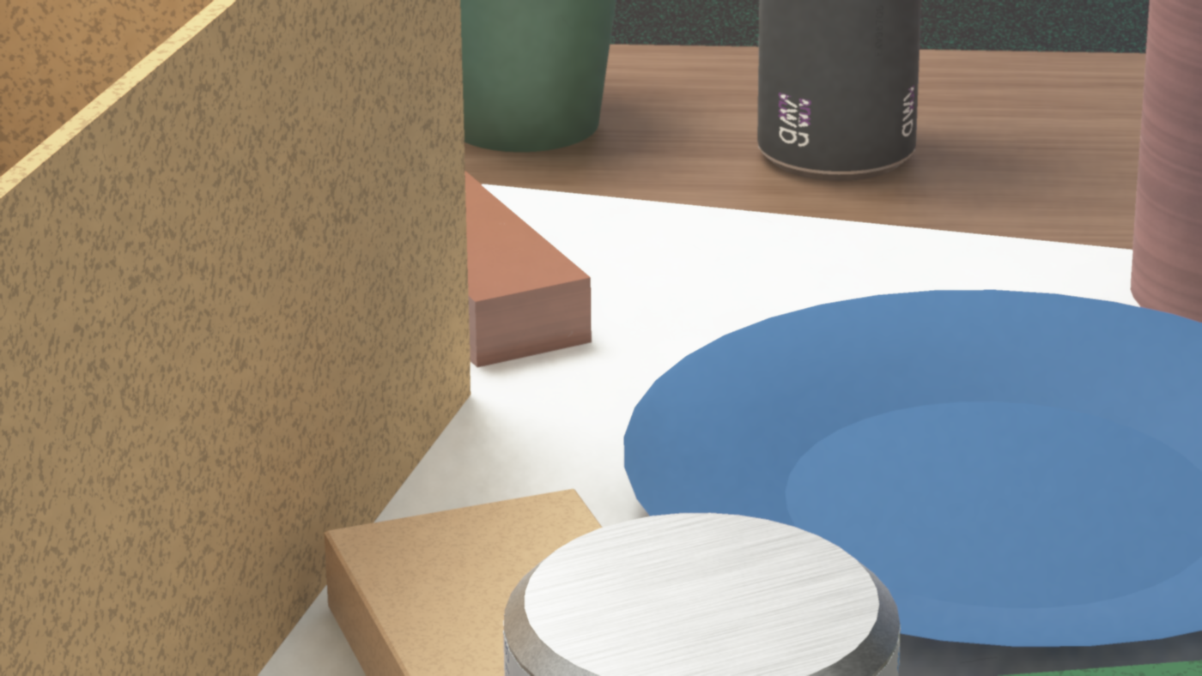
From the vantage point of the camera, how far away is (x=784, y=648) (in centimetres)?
58.9

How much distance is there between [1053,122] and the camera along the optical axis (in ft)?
3.66

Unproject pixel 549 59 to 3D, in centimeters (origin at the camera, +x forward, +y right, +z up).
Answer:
(107.8, -1.7, 9.2)

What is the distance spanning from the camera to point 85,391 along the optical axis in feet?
2.21

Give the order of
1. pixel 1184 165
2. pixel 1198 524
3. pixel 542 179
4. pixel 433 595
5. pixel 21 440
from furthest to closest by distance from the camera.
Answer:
pixel 542 179
pixel 1184 165
pixel 1198 524
pixel 433 595
pixel 21 440

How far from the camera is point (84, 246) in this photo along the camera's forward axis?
66.6 centimetres

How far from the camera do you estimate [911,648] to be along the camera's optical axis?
0.80 m

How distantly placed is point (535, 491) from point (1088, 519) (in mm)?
147

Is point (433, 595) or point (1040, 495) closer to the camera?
point (433, 595)

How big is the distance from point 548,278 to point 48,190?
0.32 metres

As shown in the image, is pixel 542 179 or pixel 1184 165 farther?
pixel 542 179

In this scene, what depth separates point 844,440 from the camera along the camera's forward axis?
89.1 centimetres

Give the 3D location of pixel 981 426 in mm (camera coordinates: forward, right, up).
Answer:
(898, 105, -25)

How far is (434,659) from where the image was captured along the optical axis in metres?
0.75

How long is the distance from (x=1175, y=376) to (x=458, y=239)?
0.669 ft

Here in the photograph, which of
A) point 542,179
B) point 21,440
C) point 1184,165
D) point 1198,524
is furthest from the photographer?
point 542,179

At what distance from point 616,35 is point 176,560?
263.6cm

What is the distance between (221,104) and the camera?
72.6 centimetres

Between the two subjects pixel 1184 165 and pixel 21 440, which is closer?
pixel 21 440

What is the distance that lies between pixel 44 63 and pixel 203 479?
217 mm

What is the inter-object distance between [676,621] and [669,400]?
0.948ft

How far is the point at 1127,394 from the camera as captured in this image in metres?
0.91

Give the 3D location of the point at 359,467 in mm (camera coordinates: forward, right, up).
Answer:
(844, -63, -34)
